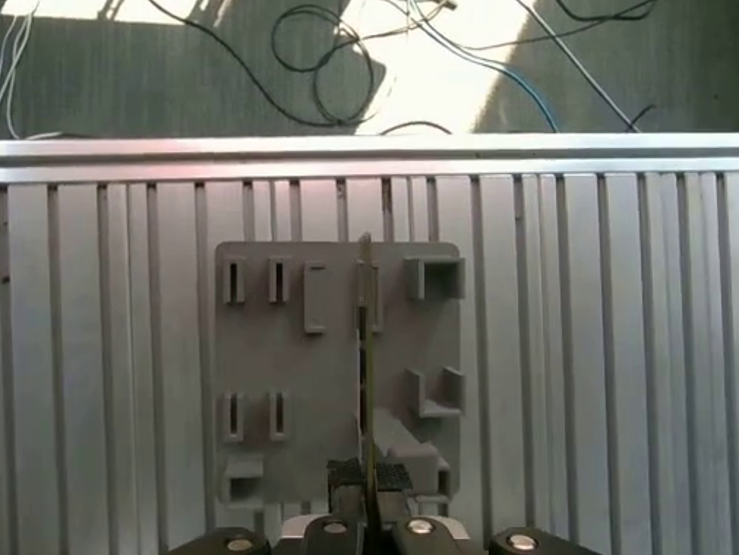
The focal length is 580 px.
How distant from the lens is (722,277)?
0.558 meters

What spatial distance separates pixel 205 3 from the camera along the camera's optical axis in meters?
1.282

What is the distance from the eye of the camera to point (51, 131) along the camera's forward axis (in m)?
1.222

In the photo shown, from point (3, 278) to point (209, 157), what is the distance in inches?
7.74

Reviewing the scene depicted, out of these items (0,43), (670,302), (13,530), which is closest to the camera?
(13,530)

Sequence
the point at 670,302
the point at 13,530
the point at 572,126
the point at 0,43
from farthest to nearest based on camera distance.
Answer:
the point at 572,126
the point at 0,43
the point at 670,302
the point at 13,530

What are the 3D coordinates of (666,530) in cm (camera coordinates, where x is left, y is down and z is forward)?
(-26.9, 23.0, 54.7)

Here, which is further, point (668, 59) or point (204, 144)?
point (668, 59)

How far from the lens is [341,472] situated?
0.505ft

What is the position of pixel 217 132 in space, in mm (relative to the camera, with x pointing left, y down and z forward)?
(346, -329, 1289)

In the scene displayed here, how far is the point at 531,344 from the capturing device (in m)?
0.525

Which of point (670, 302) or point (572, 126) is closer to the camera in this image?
point (670, 302)

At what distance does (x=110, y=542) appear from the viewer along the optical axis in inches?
18.23

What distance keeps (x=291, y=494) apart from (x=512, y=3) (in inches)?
52.05

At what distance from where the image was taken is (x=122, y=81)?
4.098ft

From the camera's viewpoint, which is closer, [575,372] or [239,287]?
[239,287]

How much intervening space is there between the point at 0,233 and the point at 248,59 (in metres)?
0.968

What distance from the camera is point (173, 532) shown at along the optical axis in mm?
472

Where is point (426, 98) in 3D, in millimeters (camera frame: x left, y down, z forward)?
(-134, -423, 1377)

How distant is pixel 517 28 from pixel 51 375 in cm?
133.1

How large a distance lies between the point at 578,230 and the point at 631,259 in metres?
0.057

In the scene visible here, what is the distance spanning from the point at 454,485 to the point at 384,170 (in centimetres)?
27.7

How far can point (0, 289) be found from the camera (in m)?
0.449
